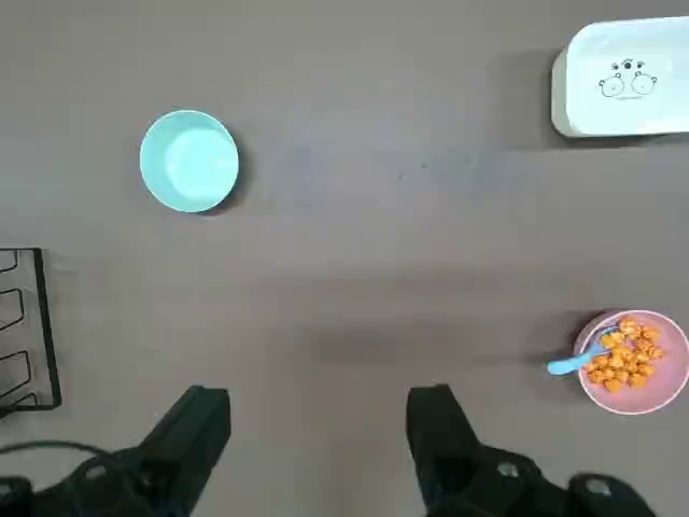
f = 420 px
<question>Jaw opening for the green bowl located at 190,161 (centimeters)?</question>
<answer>11.9 centimeters.</answer>
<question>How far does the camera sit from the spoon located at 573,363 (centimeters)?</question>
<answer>49.5 centimeters.</answer>
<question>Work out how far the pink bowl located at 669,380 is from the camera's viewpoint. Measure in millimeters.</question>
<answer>518 millimeters.</answer>
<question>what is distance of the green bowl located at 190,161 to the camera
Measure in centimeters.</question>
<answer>53.5 centimeters.</answer>
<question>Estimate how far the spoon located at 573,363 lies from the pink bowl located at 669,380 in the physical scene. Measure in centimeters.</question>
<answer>13.8 centimeters.</answer>
